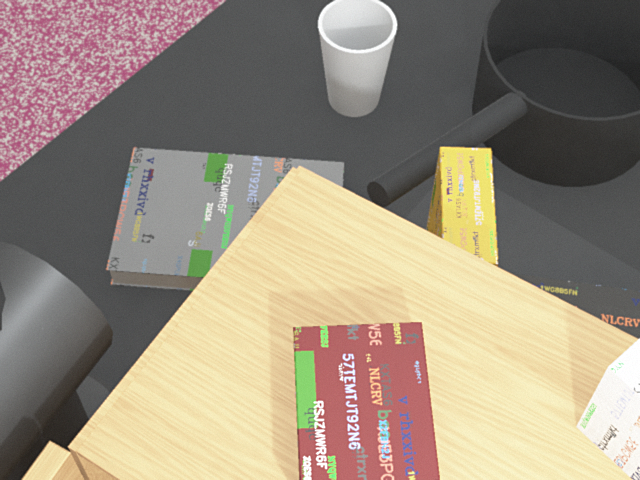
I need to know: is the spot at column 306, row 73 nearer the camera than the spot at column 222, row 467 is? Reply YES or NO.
NO
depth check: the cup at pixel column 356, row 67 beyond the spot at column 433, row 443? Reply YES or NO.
YES
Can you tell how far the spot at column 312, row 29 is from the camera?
Around 40.6 inches
